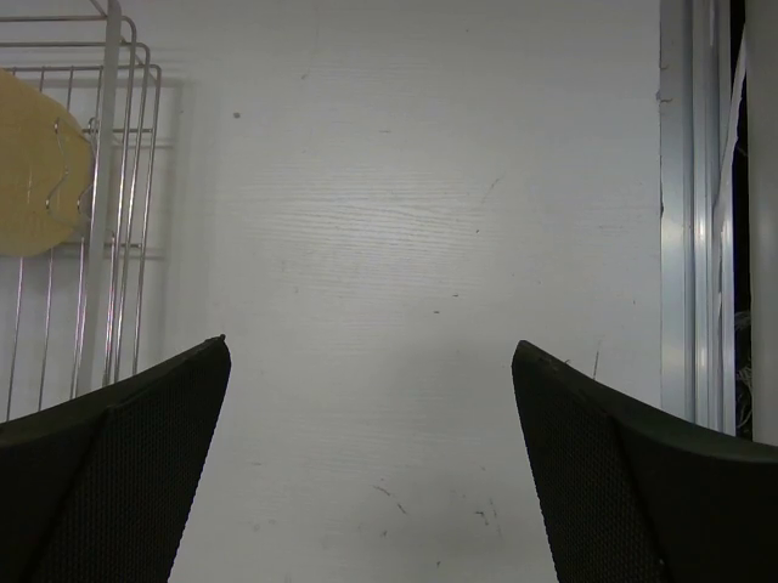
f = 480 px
To line the rack at pixel (x=71, y=300) up with the gripper, the robot's other arm would have to move it in this image to the right.
Vertical direction of the yellow plate at pixel (x=37, y=158) from the rack at pixel (x=71, y=300) in the frame: up
To reach the horizontal middle of the picture, the yellow plate at pixel (x=37, y=158) must slide right.
